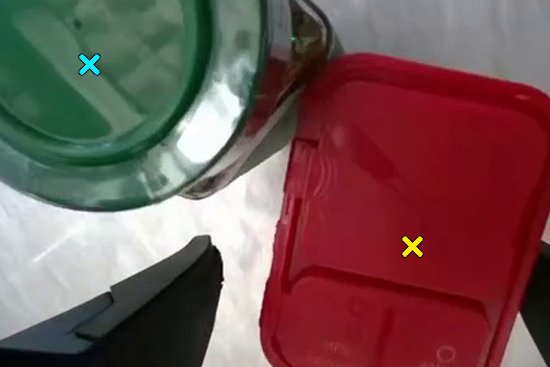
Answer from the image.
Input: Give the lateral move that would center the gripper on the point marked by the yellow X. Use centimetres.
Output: right 0.7 cm
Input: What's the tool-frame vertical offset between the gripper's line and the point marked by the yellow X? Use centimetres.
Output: up 1.6 cm
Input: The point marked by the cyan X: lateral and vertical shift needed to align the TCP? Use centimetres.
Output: left 3.8 cm, then up 5.2 cm
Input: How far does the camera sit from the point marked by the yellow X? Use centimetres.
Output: 8.1 cm
